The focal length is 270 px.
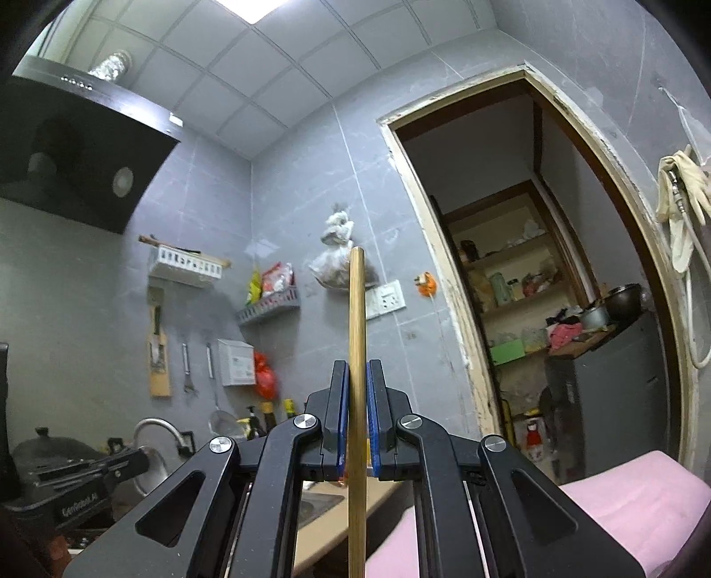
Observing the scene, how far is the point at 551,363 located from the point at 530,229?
112.8 centimetres

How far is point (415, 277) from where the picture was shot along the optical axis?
79.1cm

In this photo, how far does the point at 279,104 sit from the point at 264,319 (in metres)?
1.063

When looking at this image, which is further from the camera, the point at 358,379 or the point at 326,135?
the point at 326,135

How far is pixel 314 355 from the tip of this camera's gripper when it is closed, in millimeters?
823

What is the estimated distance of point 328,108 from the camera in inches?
45.34

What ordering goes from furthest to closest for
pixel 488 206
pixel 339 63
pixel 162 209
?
pixel 488 206 > pixel 339 63 > pixel 162 209

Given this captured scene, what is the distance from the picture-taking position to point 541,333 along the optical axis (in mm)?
1565

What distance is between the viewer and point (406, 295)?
0.796 meters

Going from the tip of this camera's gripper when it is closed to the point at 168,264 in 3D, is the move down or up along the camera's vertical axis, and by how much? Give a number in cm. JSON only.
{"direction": "up", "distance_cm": 13.6}

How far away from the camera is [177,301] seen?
0.798m

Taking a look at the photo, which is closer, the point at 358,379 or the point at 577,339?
the point at 358,379

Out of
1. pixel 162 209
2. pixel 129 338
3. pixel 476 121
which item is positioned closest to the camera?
pixel 129 338

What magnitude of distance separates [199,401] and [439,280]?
83.9 cm

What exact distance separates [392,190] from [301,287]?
0.481 m

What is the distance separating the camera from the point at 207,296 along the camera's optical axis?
919mm

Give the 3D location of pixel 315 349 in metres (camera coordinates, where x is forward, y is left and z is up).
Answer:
(0.926, 0.127, -0.182)

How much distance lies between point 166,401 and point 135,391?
10.7 cm

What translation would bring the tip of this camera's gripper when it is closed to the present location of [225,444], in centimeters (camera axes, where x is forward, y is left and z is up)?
(-6.6, 3.7, -0.5)

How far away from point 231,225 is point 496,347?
172.6 cm

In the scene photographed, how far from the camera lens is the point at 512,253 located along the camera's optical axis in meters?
1.794

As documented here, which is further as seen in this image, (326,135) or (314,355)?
(326,135)

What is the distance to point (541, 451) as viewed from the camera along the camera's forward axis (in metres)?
1.108

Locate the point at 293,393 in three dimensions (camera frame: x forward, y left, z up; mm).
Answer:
(944, 215, -353)

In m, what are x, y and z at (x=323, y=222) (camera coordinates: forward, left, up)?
(1.010, 0.110, 0.284)

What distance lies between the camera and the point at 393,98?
37.65 inches

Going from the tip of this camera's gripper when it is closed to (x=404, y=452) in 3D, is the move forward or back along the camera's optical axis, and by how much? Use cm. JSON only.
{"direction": "back", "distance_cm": 6.1}
